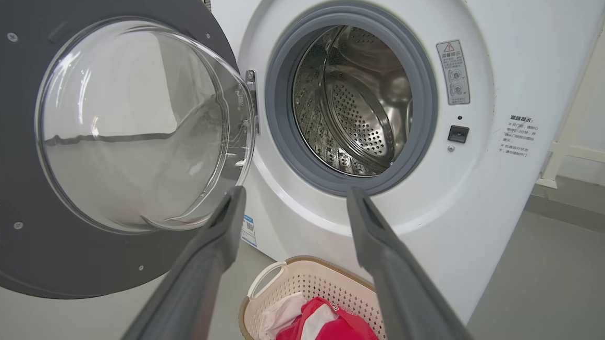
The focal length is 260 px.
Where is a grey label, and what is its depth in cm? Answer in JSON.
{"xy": [449, 50], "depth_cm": 31.9}
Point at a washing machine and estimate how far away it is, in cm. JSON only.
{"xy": [378, 78], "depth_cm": 72.2}
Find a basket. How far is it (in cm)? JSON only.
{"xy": [308, 275], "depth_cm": 56.3}
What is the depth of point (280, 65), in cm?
49.8
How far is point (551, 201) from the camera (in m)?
0.87
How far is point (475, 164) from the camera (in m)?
0.34
